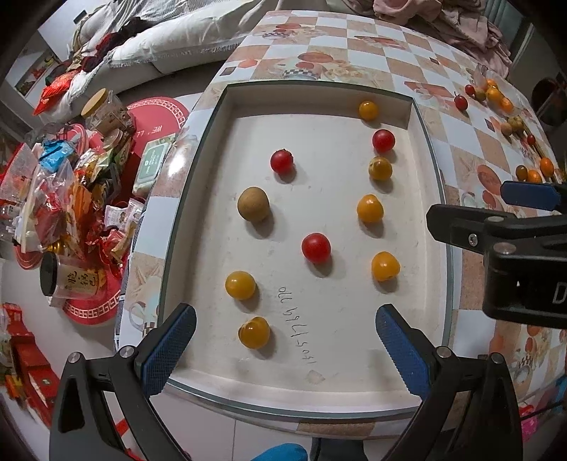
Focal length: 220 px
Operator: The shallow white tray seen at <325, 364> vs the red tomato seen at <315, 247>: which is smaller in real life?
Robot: the red tomato
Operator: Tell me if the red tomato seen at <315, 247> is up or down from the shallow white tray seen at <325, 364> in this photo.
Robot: up
